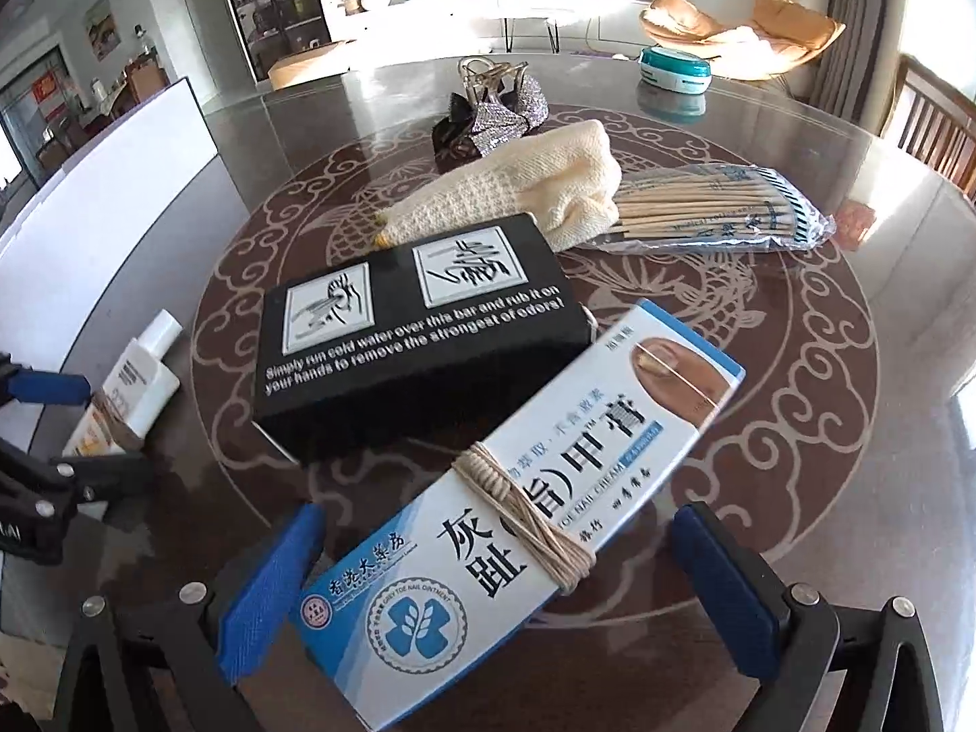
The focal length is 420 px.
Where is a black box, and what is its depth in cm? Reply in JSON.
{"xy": [411, 339], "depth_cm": 10.7}
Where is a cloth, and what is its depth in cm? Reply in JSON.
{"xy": [561, 175], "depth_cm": 14.1}
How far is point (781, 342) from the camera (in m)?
0.138
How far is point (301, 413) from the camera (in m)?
0.102
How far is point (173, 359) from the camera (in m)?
0.156
